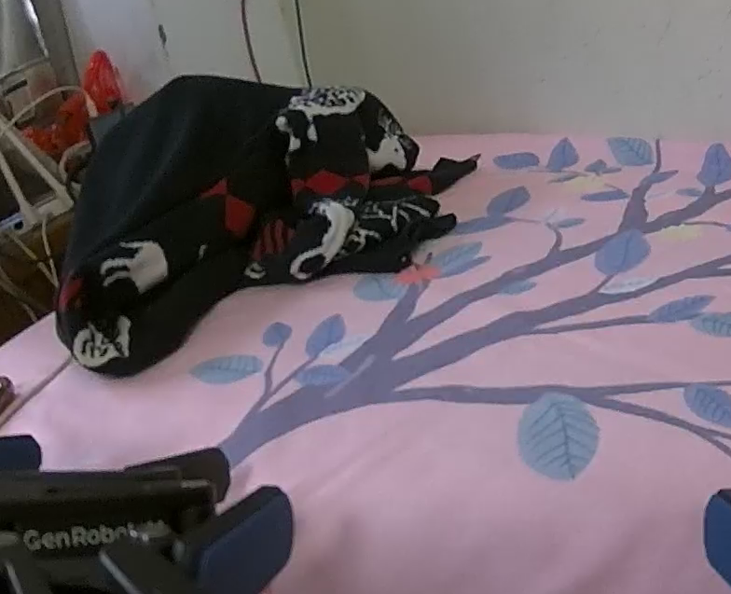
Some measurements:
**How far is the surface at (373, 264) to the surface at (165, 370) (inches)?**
The real-world distance between the surface at (373, 264) and the surface at (165, 370) is approximately 5.3 inches.

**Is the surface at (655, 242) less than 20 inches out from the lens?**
yep

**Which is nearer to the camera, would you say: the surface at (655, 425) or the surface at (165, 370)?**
Of the surface at (655, 425) and the surface at (165, 370), the camera is closer to the surface at (655, 425).

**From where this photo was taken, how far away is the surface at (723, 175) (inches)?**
The distance from the camera to the surface at (723, 175) is 14.8 inches.

